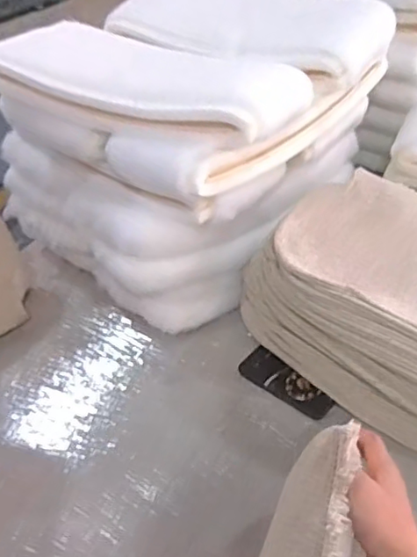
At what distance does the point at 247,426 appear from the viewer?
0.844 metres

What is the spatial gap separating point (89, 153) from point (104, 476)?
0.473 meters

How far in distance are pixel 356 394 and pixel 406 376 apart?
4.62 inches

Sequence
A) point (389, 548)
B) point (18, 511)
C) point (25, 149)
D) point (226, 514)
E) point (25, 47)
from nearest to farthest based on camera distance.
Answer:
1. point (389, 548)
2. point (226, 514)
3. point (18, 511)
4. point (25, 47)
5. point (25, 149)

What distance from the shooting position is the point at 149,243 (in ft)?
2.915

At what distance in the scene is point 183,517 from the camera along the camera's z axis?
0.762 meters

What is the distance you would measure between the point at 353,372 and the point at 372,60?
0.502 meters

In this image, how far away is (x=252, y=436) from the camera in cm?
82.9

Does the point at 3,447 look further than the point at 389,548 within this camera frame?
Yes

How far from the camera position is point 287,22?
0.996 metres

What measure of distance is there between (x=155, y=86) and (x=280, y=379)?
17.90 inches

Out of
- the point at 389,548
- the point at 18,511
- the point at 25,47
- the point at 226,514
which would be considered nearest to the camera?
the point at 389,548

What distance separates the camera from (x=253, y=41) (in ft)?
3.220

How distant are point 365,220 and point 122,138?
355mm

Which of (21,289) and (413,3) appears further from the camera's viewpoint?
(21,289)

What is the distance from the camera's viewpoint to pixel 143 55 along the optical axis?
0.919 meters

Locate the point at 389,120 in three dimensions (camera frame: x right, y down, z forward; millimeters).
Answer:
(369, -315, 1175)

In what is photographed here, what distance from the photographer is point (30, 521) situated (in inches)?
31.90

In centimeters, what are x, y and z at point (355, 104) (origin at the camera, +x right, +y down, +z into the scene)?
(24.6, -28.1, 96.8)

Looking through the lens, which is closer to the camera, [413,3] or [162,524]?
[162,524]

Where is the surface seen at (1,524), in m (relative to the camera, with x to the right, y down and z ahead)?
(-0.275, 0.336, 0.818)

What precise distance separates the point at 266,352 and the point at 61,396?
1.079 ft

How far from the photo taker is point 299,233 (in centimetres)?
81.9
